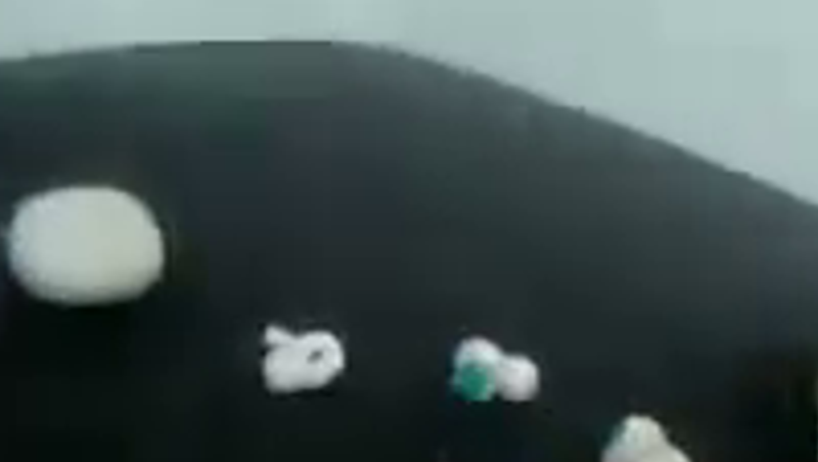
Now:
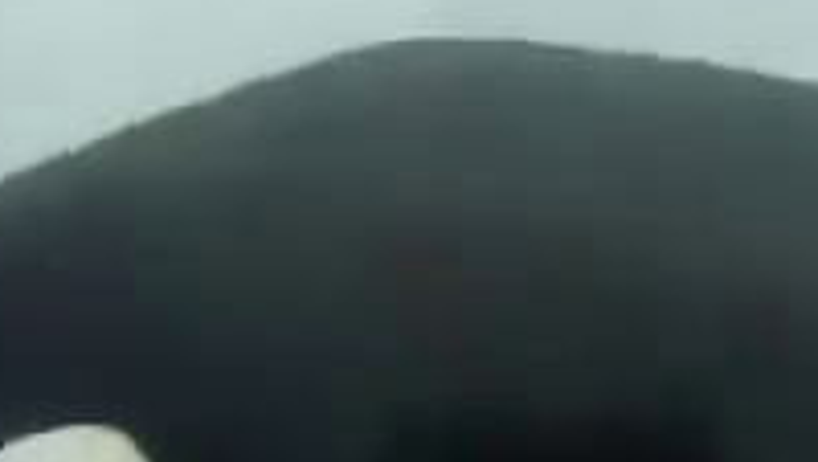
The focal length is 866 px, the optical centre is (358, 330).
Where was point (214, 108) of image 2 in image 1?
[190, 51]
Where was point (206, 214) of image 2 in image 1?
[182, 117]
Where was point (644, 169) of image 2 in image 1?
[523, 166]
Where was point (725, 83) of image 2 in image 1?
[613, 133]
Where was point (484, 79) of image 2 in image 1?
[414, 83]
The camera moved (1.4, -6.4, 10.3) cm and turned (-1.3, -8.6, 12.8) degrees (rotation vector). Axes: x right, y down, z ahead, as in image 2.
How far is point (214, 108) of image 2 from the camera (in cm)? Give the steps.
Match in image 1: (190, 51)
Lens distortion: too large to triangulate
Depth ≈ 56.8 cm
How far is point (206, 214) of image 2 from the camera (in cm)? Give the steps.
Match in image 1: (182, 117)
Lens distortion: too large to triangulate
Depth ≈ 38.5 cm
